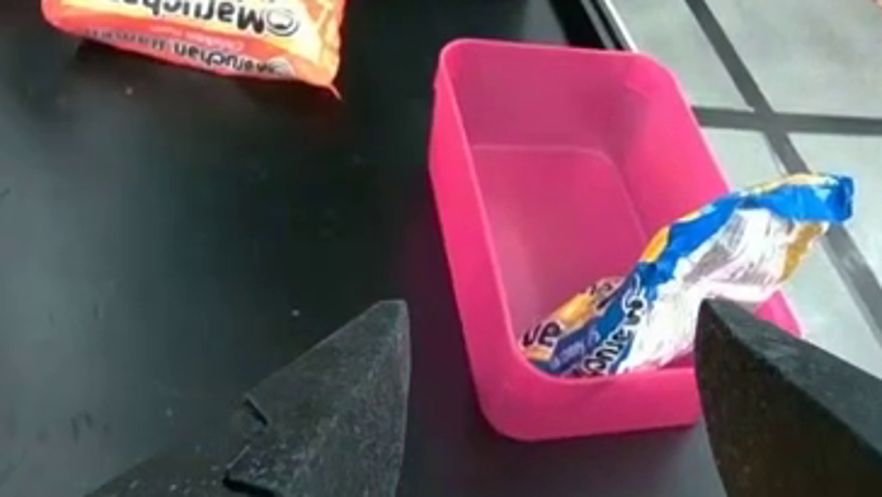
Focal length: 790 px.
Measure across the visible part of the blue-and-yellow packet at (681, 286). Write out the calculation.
Real size ≈ 13.5 cm
Edges: (549, 377), (845, 174)
Apparent size = √((845 − 549)² + (377 − 174)²) = 359 px
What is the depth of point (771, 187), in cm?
28.3
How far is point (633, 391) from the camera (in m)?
0.296
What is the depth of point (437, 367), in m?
0.339
